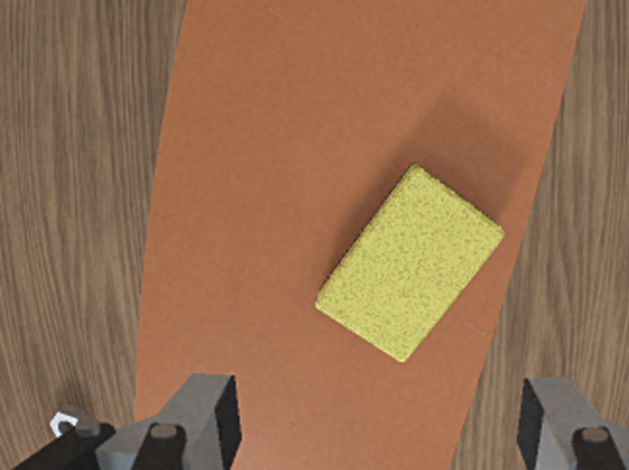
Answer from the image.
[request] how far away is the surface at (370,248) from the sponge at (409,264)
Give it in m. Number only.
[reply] 0.023
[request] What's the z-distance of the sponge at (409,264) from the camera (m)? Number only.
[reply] 0.312
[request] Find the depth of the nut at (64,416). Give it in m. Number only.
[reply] 0.377
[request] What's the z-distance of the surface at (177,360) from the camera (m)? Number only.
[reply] 0.370
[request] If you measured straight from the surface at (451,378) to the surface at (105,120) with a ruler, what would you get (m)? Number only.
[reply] 0.268
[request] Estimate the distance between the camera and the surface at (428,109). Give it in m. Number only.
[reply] 0.316
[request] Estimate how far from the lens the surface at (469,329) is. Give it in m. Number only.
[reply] 0.344
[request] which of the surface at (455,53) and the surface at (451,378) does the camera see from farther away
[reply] surface at (451,378)
